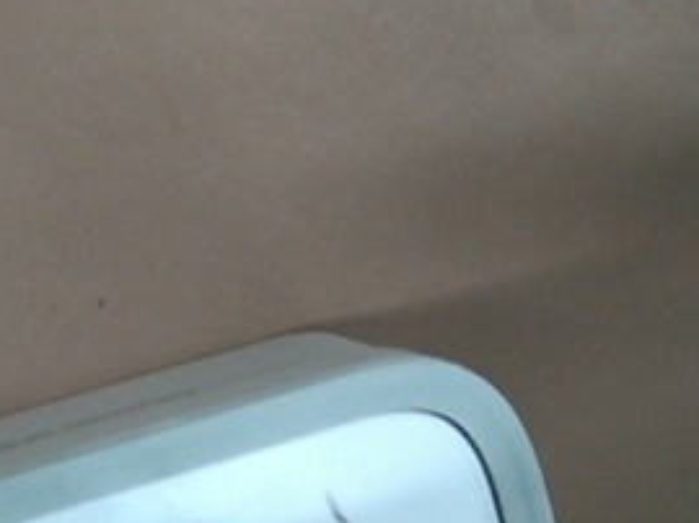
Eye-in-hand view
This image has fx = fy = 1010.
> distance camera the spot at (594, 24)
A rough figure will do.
292 mm.
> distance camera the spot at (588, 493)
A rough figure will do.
294 mm.
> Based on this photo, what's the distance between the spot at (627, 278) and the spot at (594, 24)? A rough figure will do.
73 mm.
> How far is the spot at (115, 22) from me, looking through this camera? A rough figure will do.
264 mm.
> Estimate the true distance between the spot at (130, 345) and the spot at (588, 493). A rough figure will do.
137 mm.
